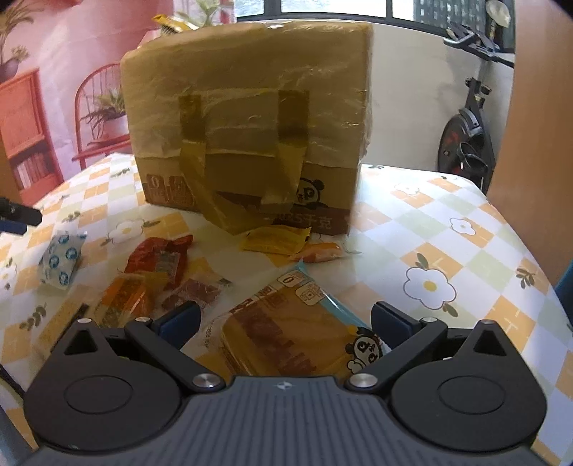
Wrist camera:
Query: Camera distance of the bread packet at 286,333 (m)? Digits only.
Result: 0.146
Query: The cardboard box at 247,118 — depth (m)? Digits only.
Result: 0.236
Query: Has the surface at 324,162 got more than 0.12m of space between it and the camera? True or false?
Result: True.
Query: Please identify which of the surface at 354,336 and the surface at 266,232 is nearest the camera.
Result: surface at 354,336
